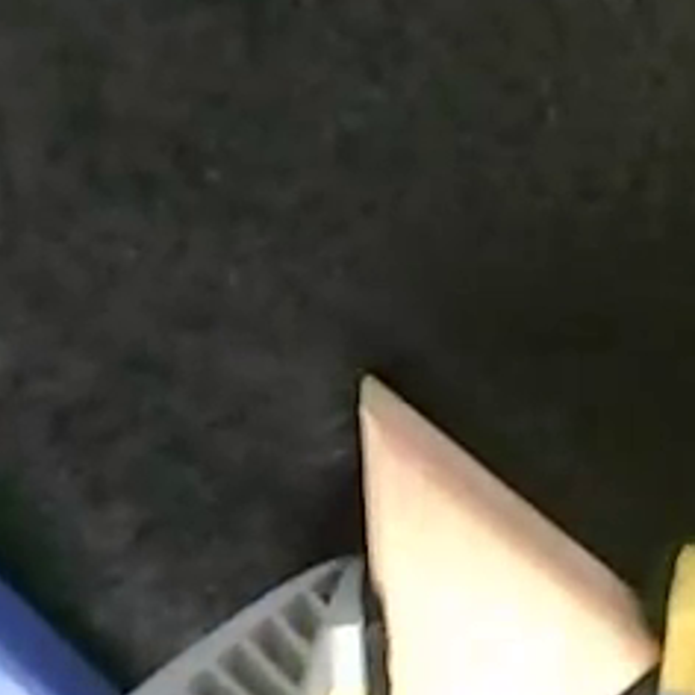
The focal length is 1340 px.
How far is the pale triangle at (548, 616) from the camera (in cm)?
11.5
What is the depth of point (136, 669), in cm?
11.3
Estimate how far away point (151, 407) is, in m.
0.102
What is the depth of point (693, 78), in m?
0.095
